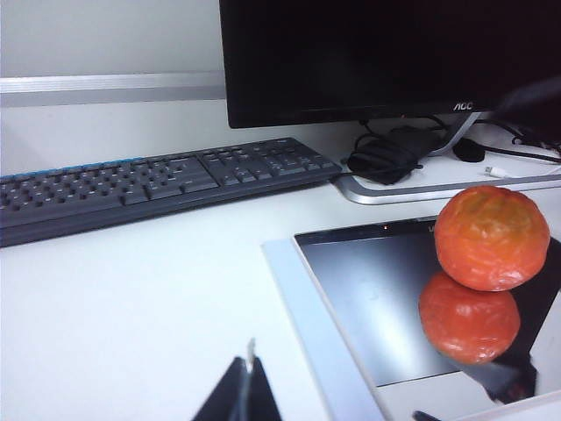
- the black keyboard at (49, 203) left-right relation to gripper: Left
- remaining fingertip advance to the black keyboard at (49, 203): 266mm
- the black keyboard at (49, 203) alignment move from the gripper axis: Left 218mm, down 97mm
